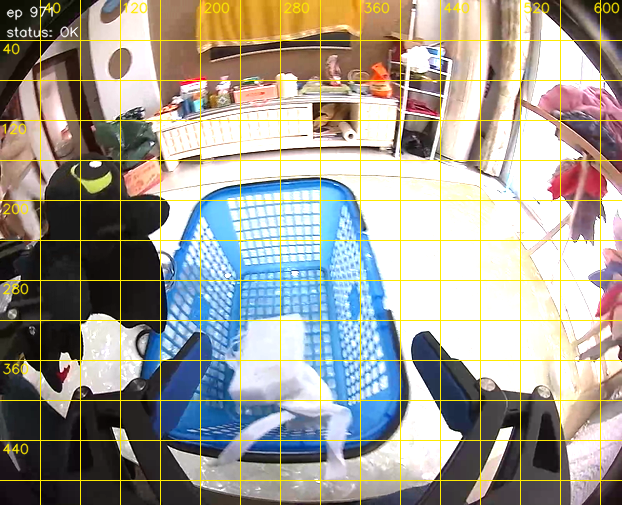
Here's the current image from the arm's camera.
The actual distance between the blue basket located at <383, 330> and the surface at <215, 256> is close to 21 centimeters.
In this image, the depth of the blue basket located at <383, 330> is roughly 15 centimeters.
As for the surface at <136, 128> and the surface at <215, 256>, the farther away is the surface at <136, 128>.
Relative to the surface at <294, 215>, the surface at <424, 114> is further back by 96 centimeters.
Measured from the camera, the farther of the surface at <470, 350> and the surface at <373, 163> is the surface at <373, 163>.
